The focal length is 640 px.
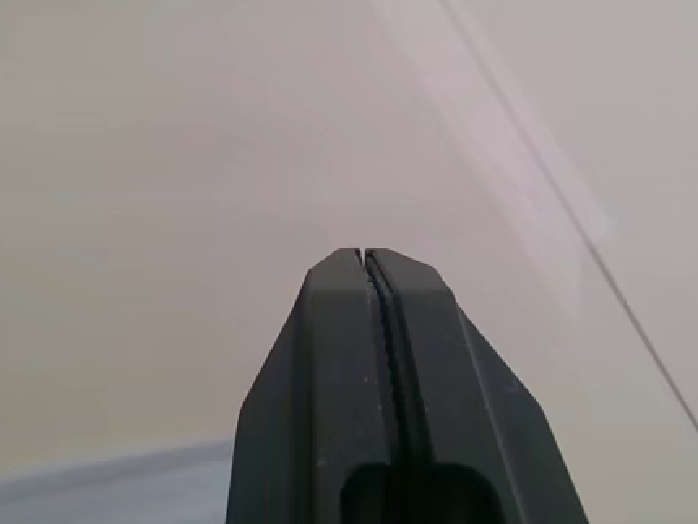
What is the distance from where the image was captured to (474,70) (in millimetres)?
297

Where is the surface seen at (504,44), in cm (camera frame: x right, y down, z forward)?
(7.7, -10.8, 31.7)

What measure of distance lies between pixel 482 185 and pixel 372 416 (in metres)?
0.21

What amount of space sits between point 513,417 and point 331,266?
1.17 inches

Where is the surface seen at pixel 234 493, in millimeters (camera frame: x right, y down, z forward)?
(-11, 22, 61)

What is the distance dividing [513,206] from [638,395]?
8.5cm

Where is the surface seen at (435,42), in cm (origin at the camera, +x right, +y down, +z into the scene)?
(4.0, -10.1, 29.3)

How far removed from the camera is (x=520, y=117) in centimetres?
29.7

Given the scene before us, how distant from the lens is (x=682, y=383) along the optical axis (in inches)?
10.36

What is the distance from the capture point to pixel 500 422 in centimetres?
6.6

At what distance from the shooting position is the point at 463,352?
0.231 feet

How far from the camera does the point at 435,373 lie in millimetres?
67

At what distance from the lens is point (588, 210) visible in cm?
28.8

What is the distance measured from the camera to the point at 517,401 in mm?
69

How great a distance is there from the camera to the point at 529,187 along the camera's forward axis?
277mm
